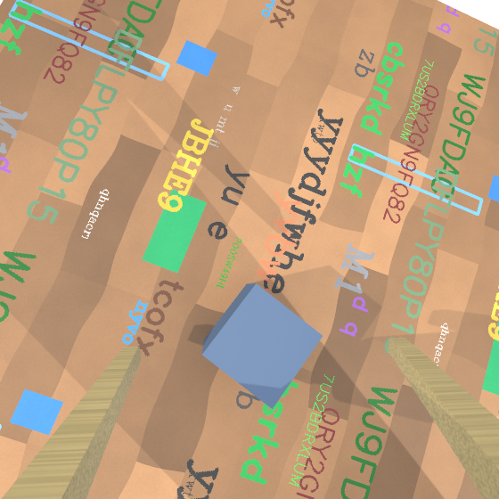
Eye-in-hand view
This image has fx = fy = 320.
**Question:** Is the TCP nearer the spot at pixel [401, 312] or the block near [260, 343]?
**Answer:** block near [260, 343]

**Question:** lateral delta fingertips to the spot at pixel [54, 294]
Use inches. A rough figure will do.
**Answer:** 4 left

**Question:** in gripper-cam coordinates, is the spot at pixel [378, 192] an up move or a down move?
**Answer:** up

**Question:** Tell me the distance between the camera and the spot at pixel [54, 294]. Use inches. A rough figure will do. Leave out the unit.
**Answer:** 6

